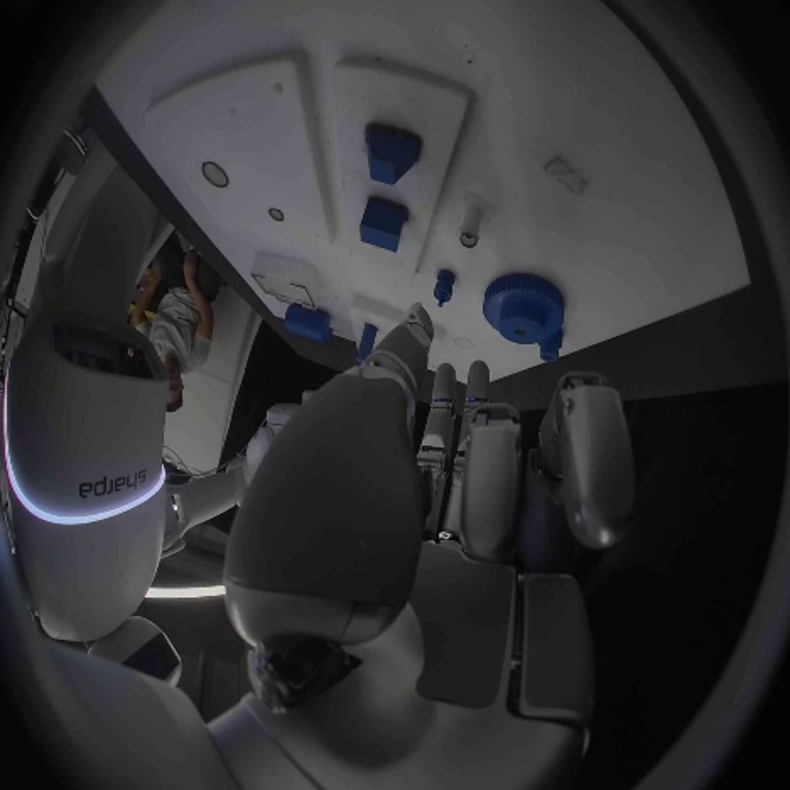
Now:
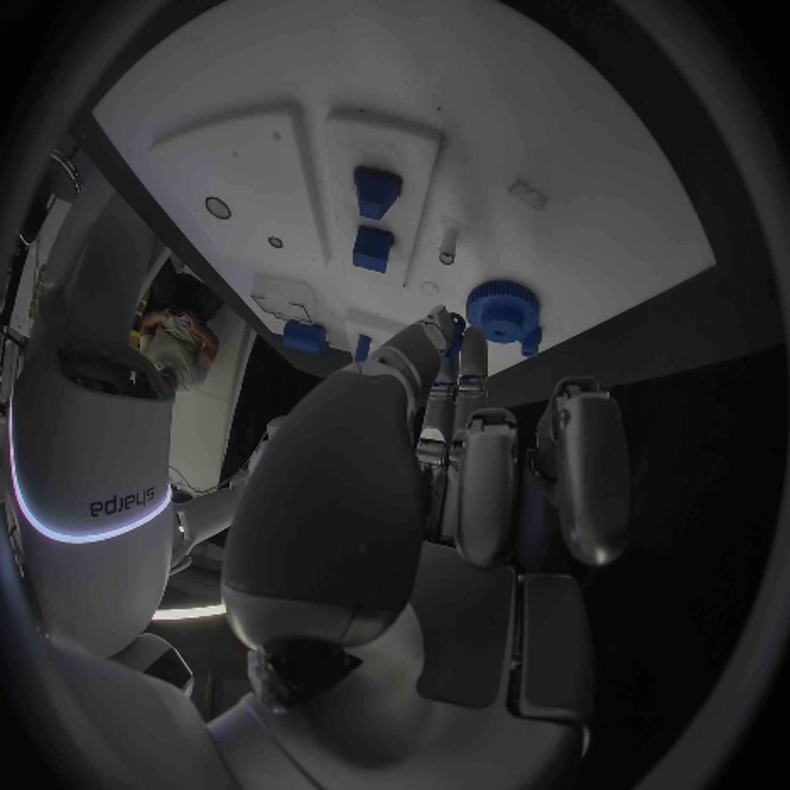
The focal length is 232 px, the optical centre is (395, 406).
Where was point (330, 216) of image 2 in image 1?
[336, 186]
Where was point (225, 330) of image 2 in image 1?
[230, 310]
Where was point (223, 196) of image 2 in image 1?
[220, 161]
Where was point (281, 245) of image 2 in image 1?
[282, 218]
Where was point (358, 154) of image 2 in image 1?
[371, 108]
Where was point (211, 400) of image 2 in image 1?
[214, 382]
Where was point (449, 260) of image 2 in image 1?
[471, 243]
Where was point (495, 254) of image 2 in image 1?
[521, 242]
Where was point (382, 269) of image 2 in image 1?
[393, 247]
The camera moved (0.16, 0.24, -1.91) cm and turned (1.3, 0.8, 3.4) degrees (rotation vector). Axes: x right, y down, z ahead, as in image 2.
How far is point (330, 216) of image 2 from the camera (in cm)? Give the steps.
Match in image 1: (336, 186)
Lens distortion: too large to triangulate
Depth: about 13.3 cm
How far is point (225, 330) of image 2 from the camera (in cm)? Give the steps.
Match in image 1: (230, 310)
Lens distortion: too large to triangulate
Depth: about 128.6 cm
